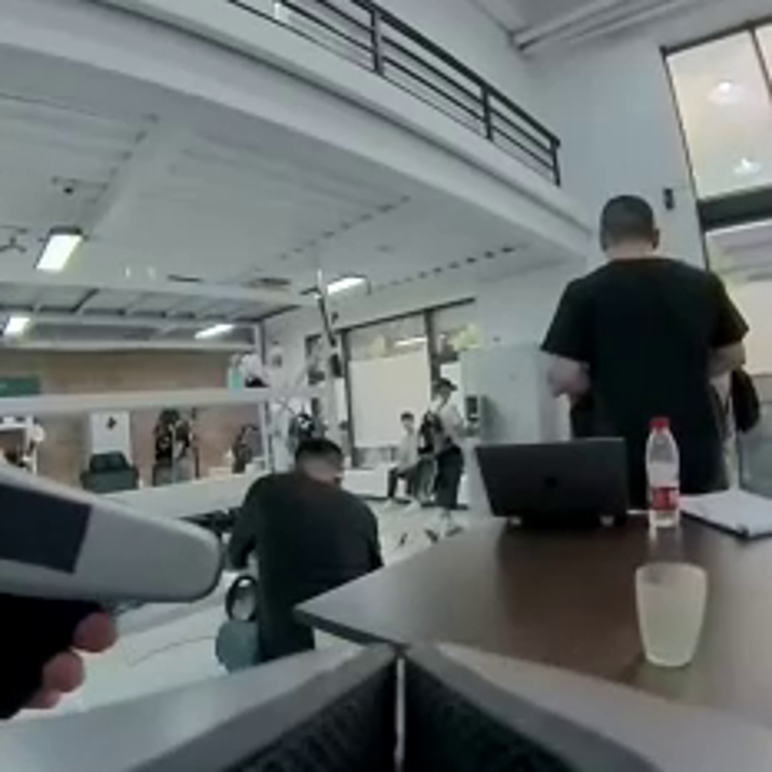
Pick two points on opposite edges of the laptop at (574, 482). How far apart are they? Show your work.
Physical size ≈ 29.3 cm
Edges: (482, 482), (627, 482)
Size in pixels = 627 - 482 = 145 px
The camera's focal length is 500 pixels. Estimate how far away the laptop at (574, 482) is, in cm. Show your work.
Depth = focal length * physical size / size in pixels = 500 * 29.3 / 145 = 101.0 cm
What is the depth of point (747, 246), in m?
3.616
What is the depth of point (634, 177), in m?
3.987
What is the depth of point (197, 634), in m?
2.539
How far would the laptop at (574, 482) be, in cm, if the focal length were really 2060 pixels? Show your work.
Depth = focal length * physical size / size in pixels = 2060 * 29.3 / 145 = 416.3 cm
